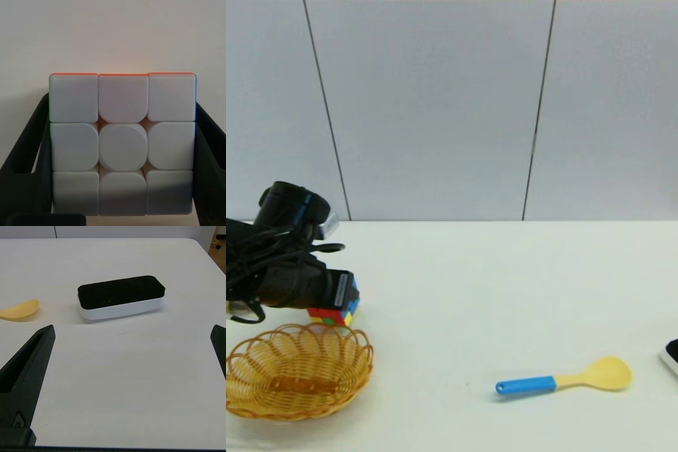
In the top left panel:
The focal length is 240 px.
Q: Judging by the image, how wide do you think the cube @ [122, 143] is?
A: In reality, the cube @ [122, 143] is 2 centimeters wide.
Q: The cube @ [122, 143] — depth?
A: The distance between the camera and the cube @ [122, 143] comes out to 10 centimeters.
